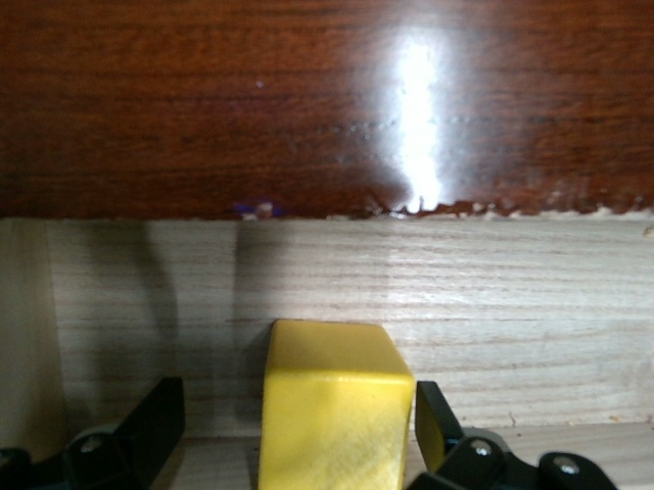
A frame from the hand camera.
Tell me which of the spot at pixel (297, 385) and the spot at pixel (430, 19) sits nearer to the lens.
spot at pixel (430, 19)
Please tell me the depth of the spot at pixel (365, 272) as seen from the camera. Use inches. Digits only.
6.7
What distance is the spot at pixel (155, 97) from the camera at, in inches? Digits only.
2.9
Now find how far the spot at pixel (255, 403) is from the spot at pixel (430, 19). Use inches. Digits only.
6.3
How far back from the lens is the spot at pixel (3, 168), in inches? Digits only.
2.9
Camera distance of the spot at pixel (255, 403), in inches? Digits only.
6.9
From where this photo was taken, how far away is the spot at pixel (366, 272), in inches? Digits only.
6.7
